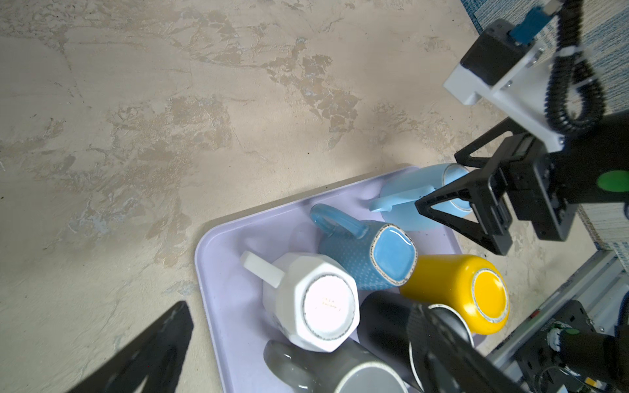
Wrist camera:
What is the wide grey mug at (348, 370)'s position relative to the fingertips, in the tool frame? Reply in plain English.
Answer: It's 3.3cm right, 9.9cm down and 2.8cm forward.
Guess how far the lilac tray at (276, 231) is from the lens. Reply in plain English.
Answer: Roughly 28.8cm.
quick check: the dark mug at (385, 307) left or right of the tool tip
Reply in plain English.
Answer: Confirmed: right.
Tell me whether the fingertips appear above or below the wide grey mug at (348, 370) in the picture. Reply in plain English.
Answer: In the picture, the fingertips are above the wide grey mug at (348, 370).
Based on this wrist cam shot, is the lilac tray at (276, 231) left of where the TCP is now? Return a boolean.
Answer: True
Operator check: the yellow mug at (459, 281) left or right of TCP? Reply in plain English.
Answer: Should be right.
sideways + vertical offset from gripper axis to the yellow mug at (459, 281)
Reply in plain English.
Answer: You'd move 17.1cm right and 10.4cm down.
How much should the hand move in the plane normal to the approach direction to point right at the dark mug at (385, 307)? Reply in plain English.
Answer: Shift 9.5cm right and 14.2cm down.
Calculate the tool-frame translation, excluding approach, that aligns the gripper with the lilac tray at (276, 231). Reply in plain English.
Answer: You'd move 3.6cm left and 8.6cm down.
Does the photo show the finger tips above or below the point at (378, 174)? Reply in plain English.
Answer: The finger tips appear below the point at (378, 174) in the photo.
